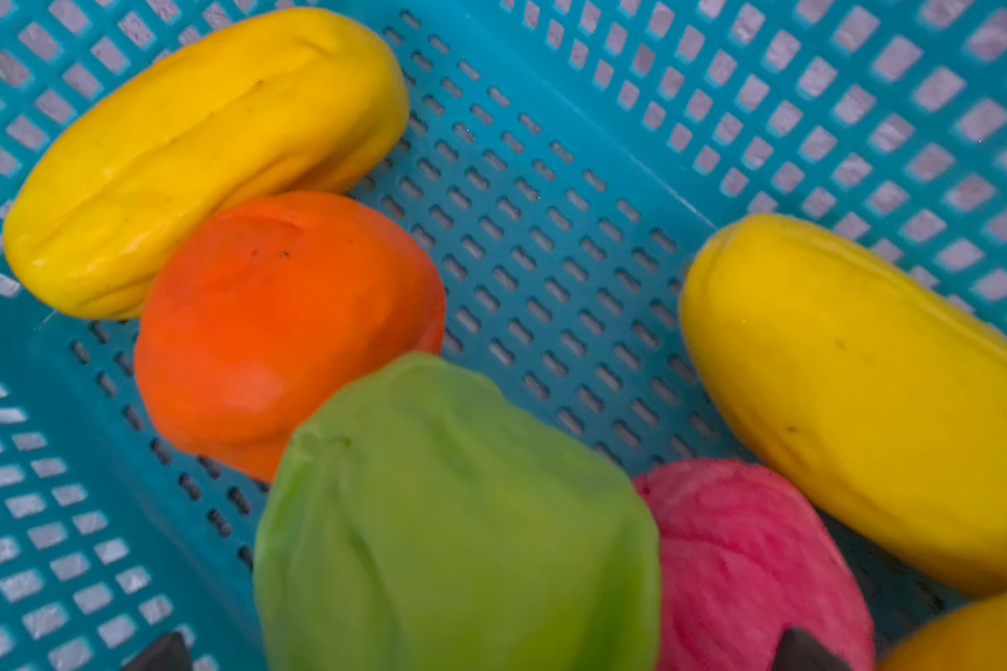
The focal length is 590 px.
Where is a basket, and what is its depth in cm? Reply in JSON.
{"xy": [813, 47], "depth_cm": 13.4}
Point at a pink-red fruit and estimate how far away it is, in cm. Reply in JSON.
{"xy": [741, 599], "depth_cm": 11.7}
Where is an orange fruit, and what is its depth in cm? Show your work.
Position in the image: (287, 326)
Opposite edges: (152, 419), (398, 227)
Apparent span = sqrt((398 - 152)^2 + (419 - 227)^2) = 312 px
True span: about 7.2 cm
Distance = focal length * true span / apparent span = 590 * 7.2 / 312 = 13.6 cm
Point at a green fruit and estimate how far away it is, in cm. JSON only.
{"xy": [451, 590], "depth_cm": 8.0}
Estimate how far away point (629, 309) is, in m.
0.191
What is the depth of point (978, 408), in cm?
13.0
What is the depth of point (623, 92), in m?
0.187
